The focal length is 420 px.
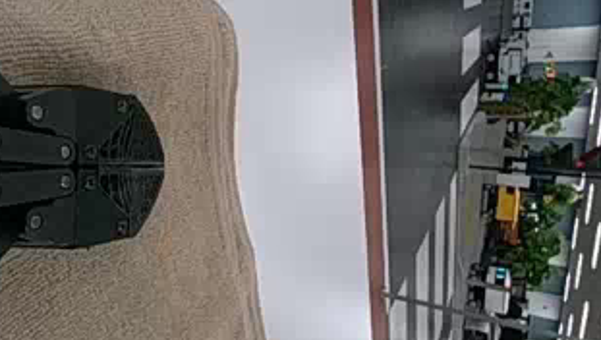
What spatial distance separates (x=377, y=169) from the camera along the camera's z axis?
3284mm

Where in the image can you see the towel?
(184, 304)

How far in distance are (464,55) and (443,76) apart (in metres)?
1.379

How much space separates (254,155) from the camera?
1.055 ft

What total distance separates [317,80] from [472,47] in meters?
7.101

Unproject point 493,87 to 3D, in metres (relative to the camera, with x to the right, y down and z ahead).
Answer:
(3.935, -1.674, 8.442)

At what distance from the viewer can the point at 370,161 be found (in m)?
3.119

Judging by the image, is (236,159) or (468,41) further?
(468,41)

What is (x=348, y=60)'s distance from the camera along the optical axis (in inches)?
17.56

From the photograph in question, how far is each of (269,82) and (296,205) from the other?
11.9 cm

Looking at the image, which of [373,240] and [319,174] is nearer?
[319,174]

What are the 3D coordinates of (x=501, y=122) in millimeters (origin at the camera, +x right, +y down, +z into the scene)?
(4129, -974, 8525)

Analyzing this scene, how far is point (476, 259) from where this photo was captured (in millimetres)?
8562

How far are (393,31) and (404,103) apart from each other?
69.7cm

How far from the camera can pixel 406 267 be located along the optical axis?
422.2 centimetres

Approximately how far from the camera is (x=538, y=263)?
9268mm

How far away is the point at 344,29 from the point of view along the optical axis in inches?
17.00

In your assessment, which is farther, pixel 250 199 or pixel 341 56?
pixel 341 56
